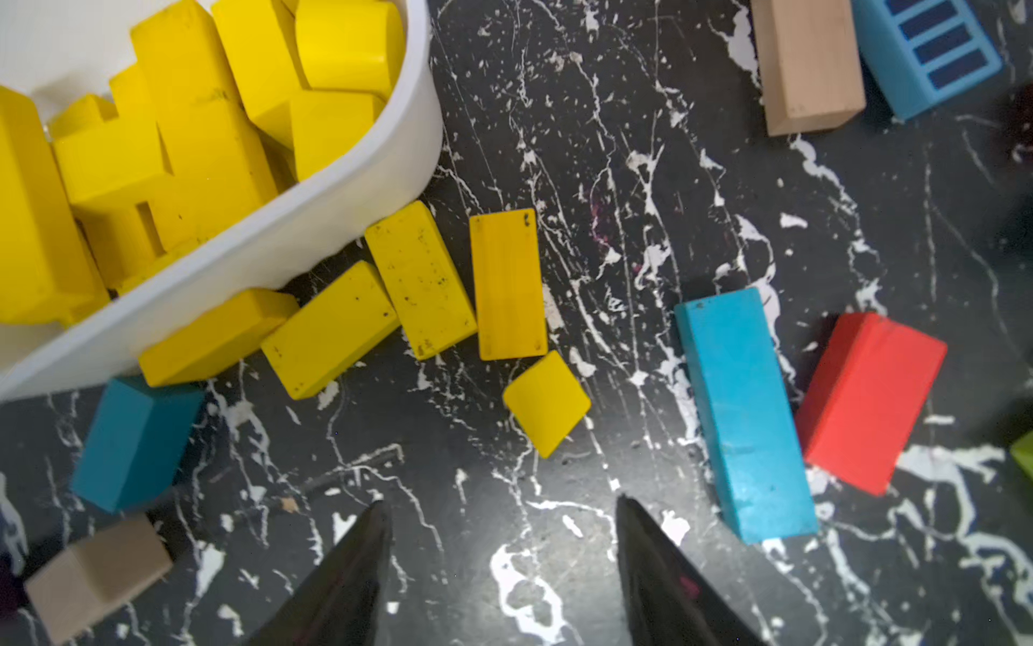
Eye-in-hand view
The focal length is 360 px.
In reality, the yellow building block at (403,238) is 3.0 centimetres wide.
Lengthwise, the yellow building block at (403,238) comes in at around 6.0 centimetres.
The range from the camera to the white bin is 12.4 centimetres.
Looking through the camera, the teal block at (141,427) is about 15.7 centimetres away.
